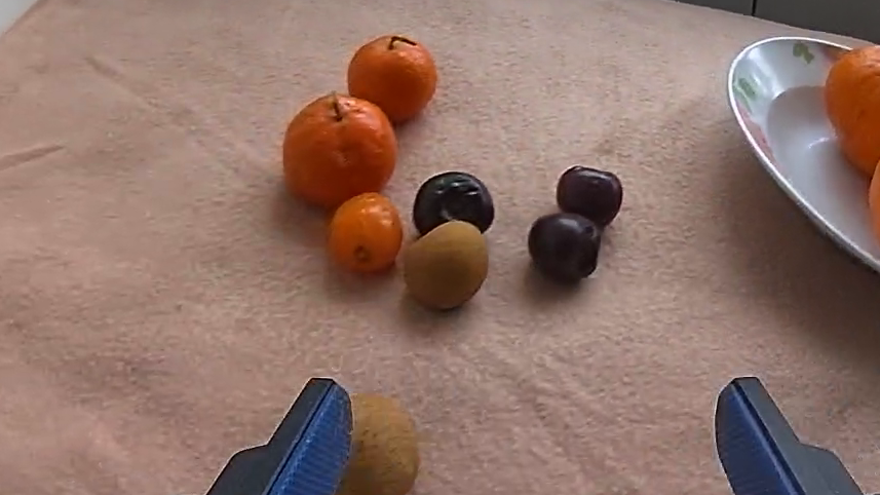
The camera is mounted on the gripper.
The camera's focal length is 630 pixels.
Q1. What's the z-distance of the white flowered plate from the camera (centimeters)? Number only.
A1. 29.5

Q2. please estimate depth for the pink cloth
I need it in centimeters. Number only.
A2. 16.7

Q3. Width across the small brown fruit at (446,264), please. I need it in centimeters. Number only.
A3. 2.8

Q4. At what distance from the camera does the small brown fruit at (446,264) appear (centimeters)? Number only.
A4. 18.7

